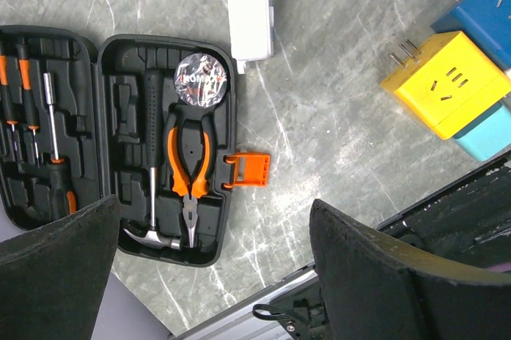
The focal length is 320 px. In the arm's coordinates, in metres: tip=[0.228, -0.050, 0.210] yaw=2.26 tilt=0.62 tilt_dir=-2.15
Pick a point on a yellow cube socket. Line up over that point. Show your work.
Yellow cube socket: pixel (447, 81)
Going straight down, the gripper lands at: (263, 128)
Offset right in the picture ≈ 0.144 m
Offset up in the picture ≈ 0.054 m
Picture right, in the arm's axes = (cos(yaw), sin(yaw)) = (cos(2.26), sin(2.26)) = (-0.636, 0.772)
Picture up, in the arm's axes = (-sin(yaw), cos(yaw)) = (-0.772, -0.636)
Move = offset right × picture right + offset up × picture up = 0.144 × (-0.636, 0.772) + 0.054 × (-0.772, -0.636) = (-0.133, 0.077) m
Goal = tip + move = (0.228, -0.050) + (-0.133, 0.077) = (0.095, 0.027) m
Distance to move = √((-0.133)² + 0.077²) = 0.154 m
Lined up already (within 0.02 m)? 0.154 ≥ 0.02, so no
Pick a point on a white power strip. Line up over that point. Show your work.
White power strip: pixel (251, 12)
Going straight down, the gripper lands at: (263, 128)
Offset right in the picture ≈ -0.004 m
Offset up in the picture ≈ 0.100 m
Picture right, in the arm's axes = (cos(yaw), sin(yaw)) = (cos(2.26), sin(2.26)) = (-0.636, 0.772)
Picture up, in the arm's axes = (-sin(yaw), cos(yaw)) = (-0.772, -0.636)
Move = offset right × picture right + offset up × picture up = -0.004 × (-0.636, 0.772) + 0.100 × (-0.772, -0.636) = (-0.075, -0.067) m
Goal = tip + move = (0.228, -0.050) + (-0.075, -0.067) = (0.153, -0.117) m
Distance to move = √((-0.075)² + (-0.067)²) = 0.101 m
Lined up already (within 0.02 m)? 0.101 ≥ 0.02, so no
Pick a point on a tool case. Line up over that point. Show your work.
Tool case: pixel (100, 87)
Going straight down, the gripper lands at: (263, 128)
Offset right in the picture ≈ -0.167 m
Offset up in the picture ≈ 0.041 m
Picture right, in the arm's axes = (cos(yaw), sin(yaw)) = (cos(2.26), sin(2.26)) = (-0.636, 0.772)
Picture up, in the arm's axes = (-sin(yaw), cos(yaw)) = (-0.772, -0.636)
Move = offset right × picture right + offset up × picture up = -0.167 × (-0.636, 0.772) + 0.041 × (-0.772, -0.636) = (0.075, -0.155) m
Goal = tip + move = (0.228, -0.050) + (0.075, -0.155) = (0.303, -0.205) m
Distance to move = √(0.075² + (-0.155)²) = 0.172 m
Lined up already (within 0.02 m)? 0.172 ≥ 0.02, so no
